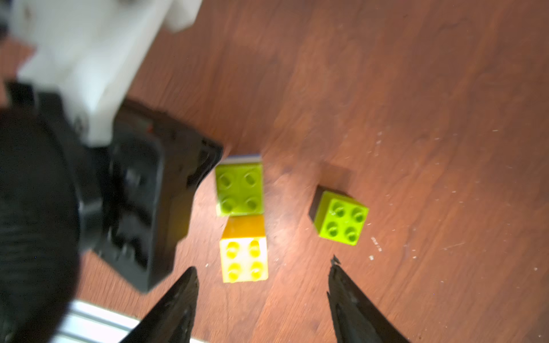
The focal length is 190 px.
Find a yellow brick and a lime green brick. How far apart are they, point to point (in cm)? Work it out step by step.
Yellow brick: at (243, 243), depth: about 12.9 cm
Lime green brick: at (239, 179), depth: about 12.8 cm
Difference across the image: about 4.0 cm
Depth difference = 12.9 - 12.8 = 0.1 cm
Total distance = sqrt(difference across the image^2 + depth difference^2) = sqrt(4.0^2 + 0.1^2) = 4.0 cm
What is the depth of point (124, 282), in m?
0.200
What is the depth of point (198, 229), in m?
0.192
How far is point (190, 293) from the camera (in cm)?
8.1
